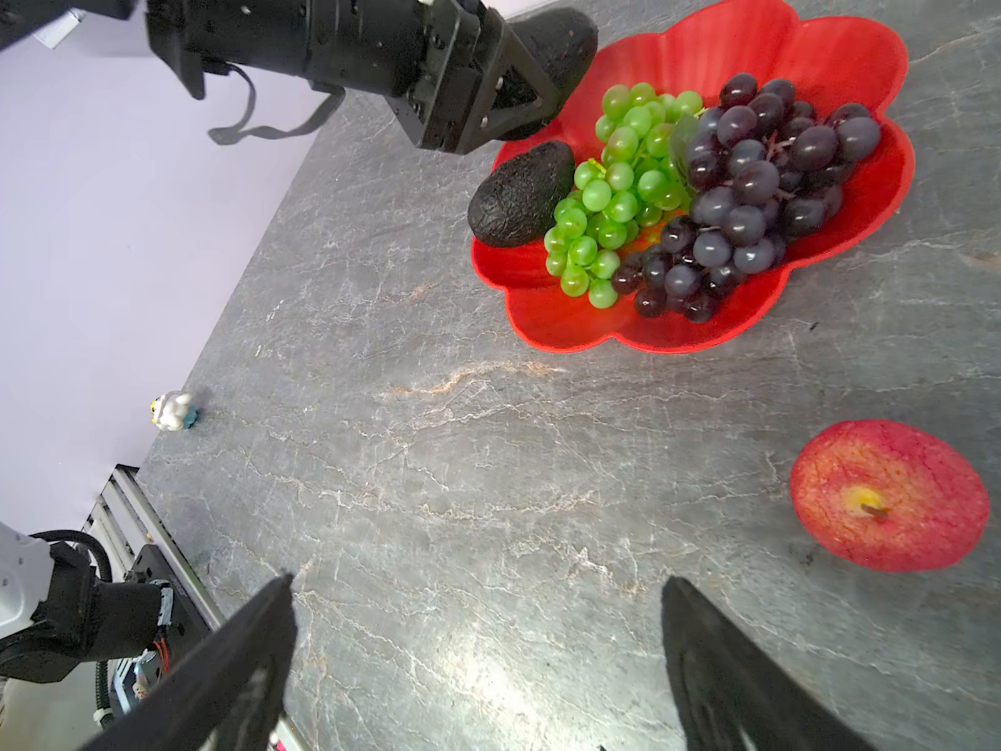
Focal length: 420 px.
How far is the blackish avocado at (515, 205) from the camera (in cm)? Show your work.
Actual size ~ 8.9 cm
Opposite edges: (481, 240), (571, 150)
Apparent size = sqrt((571 - 481)**2 + (240 - 150)**2) = 127 px
Depth = focal length * actual size / apparent size = 420 * 8.9 / 127 = 29.4 cm
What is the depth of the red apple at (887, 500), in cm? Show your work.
Actual size ~ 5.3 cm
Opposite edges: (862, 565), (915, 429)
Apparent size = sqrt((915 - 862)**2 + (565 - 429)**2) = 146 px
Depth = focal length * actual size / apparent size = 420 * 5.3 / 146 = 15.2 cm
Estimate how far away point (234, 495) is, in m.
0.46
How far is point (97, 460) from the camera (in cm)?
64.4
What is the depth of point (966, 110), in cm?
23.0
